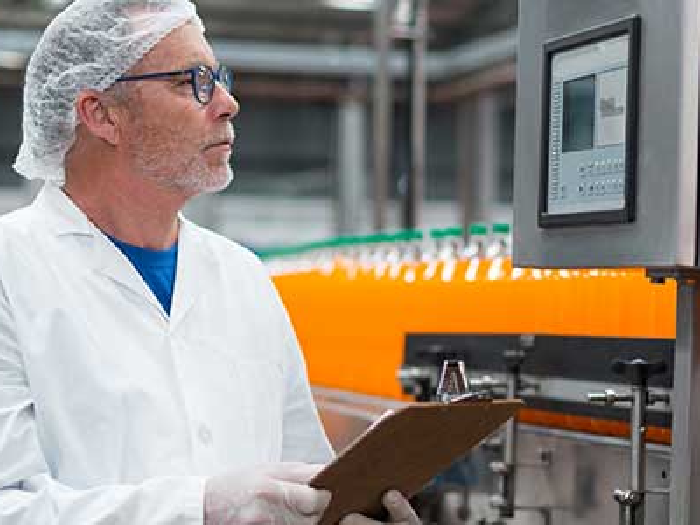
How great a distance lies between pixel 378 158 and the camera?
4684mm

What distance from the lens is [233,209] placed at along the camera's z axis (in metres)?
14.5

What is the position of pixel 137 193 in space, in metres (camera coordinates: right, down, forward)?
(-0.29, -0.09, 2.02)

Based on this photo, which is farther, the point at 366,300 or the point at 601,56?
the point at 366,300

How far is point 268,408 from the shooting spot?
82.2 inches

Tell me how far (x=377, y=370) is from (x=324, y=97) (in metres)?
5.75

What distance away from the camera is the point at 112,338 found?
1.95 meters

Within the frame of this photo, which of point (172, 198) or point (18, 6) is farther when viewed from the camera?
point (18, 6)

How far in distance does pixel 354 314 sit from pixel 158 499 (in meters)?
1.87

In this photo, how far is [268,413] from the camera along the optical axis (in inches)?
82.0

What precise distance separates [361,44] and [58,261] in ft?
27.5

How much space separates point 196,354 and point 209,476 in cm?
26

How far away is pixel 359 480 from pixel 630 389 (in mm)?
381

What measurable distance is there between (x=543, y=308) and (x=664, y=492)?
796mm

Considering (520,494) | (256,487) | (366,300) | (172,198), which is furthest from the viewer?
(366,300)

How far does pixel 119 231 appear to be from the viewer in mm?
2048

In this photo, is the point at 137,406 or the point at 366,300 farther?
the point at 366,300

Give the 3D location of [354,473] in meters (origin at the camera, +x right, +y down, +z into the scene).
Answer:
(0.00, 0.23, 1.62)

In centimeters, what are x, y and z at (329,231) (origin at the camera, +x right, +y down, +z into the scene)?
(-19, -29, 1409)

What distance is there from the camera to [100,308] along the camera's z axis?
197 cm

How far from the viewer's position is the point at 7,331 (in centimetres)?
188

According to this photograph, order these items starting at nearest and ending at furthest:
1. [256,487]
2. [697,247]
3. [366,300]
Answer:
[697,247], [256,487], [366,300]

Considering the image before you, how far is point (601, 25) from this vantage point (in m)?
1.57
